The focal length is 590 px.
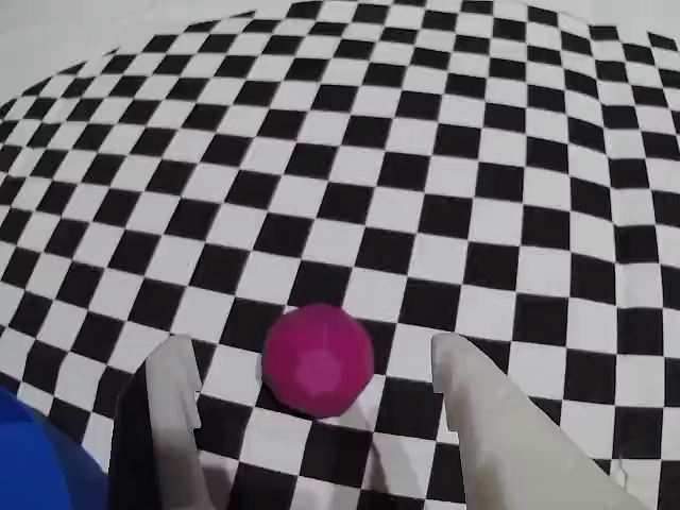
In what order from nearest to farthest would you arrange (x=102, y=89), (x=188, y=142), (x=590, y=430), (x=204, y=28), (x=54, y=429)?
(x=54, y=429)
(x=590, y=430)
(x=188, y=142)
(x=102, y=89)
(x=204, y=28)

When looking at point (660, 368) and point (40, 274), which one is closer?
point (660, 368)

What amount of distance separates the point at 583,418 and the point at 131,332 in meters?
0.165

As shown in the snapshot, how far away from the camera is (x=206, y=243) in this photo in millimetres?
221

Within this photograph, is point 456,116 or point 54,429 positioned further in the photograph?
point 456,116

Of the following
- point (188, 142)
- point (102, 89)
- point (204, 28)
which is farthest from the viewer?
point (204, 28)

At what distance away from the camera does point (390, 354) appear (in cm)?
19.3

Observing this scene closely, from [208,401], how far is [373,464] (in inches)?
2.32

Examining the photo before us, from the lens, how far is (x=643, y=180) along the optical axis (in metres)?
0.235

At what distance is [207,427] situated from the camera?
0.584 ft

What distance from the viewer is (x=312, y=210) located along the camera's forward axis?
0.754 feet

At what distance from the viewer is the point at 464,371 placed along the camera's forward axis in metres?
0.100

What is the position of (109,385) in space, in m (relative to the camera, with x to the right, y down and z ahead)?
(-0.099, 0.049, 0.186)

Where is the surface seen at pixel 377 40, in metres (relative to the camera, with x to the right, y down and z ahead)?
(-0.002, -0.112, 0.294)

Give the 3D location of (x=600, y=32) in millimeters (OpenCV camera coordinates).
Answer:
(131, -132, 305)

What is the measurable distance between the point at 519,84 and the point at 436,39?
0.054m

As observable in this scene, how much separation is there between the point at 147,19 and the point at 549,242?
0.937 ft

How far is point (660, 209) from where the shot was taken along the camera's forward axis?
0.224m

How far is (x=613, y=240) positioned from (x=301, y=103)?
6.08 inches

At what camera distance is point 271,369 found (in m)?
0.166

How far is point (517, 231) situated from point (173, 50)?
8.63 inches

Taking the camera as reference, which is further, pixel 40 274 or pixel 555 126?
pixel 555 126

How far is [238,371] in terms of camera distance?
19.1 cm
